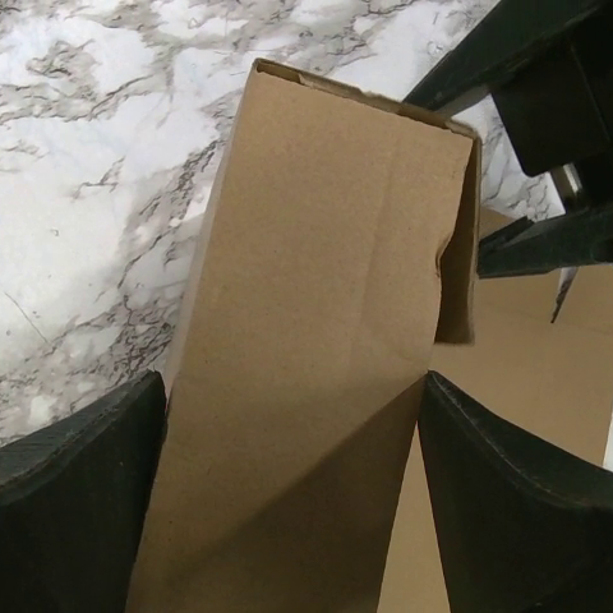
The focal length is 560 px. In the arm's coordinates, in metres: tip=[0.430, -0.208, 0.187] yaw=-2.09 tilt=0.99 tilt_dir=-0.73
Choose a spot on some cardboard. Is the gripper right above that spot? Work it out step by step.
Cardboard: at (331, 287)
Where the gripper would land: (288, 382)
Offset right in the image ≈ 0.005 m
Offset up in the image ≈ 0.024 m
Image right, in the arm's axes = (cos(yaw), sin(yaw)) = (cos(-2.09), sin(-2.09)) = (-0.496, -0.868)
Image up, in the arm's axes = (-sin(yaw), cos(yaw)) = (0.868, -0.496)
Move = offset right × image right + offset up × image up = 0.005 × (-0.496, -0.868) + 0.024 × (0.868, -0.496) = (0.018, -0.016) m
Target = tip + move = (0.430, -0.208) + (0.018, -0.016) = (0.448, -0.224) m
Distance to move = √(0.018² + (-0.016)²) = 0.024 m
Lined up (within 0.02 m)? 0.024 ≥ 0.02, so no
